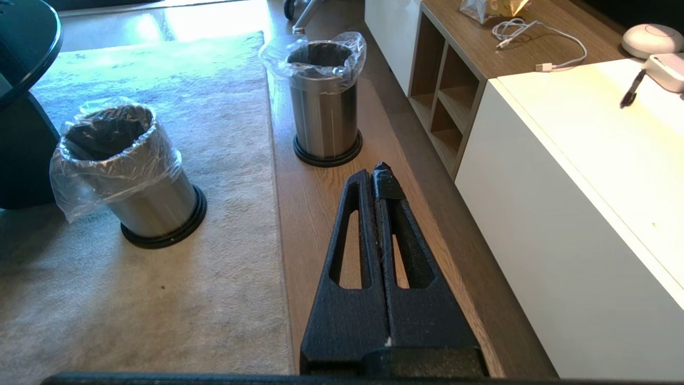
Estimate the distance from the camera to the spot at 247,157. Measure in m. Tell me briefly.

1.117 meters, roughly.

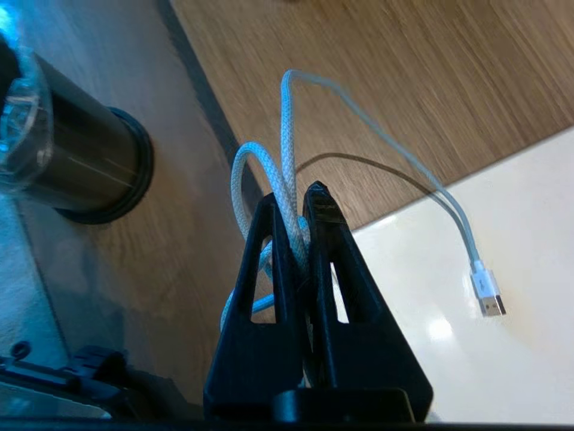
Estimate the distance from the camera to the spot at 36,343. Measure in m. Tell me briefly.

0.685 meters, roughly.

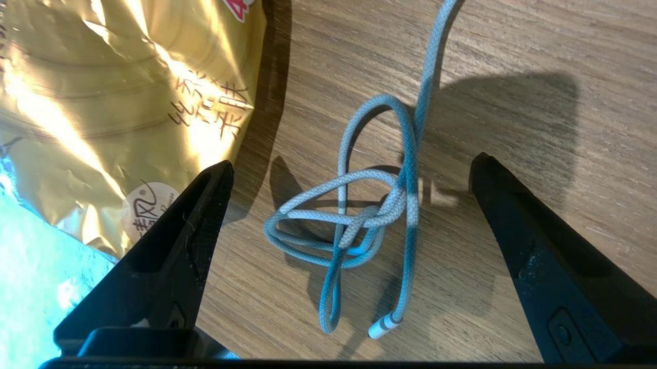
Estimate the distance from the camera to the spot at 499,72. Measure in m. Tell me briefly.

0.125 meters, roughly.

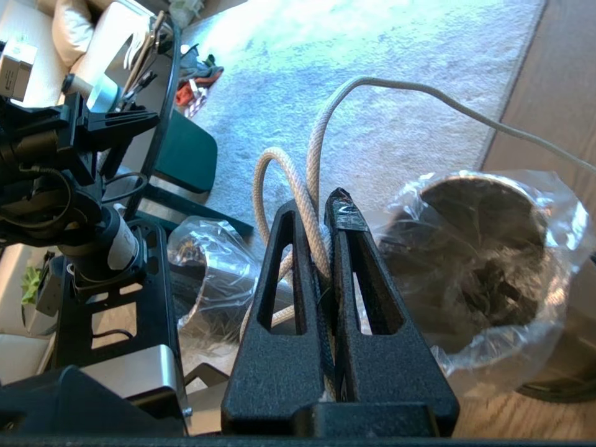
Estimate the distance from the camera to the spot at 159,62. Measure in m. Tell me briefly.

0.935 meters, roughly.

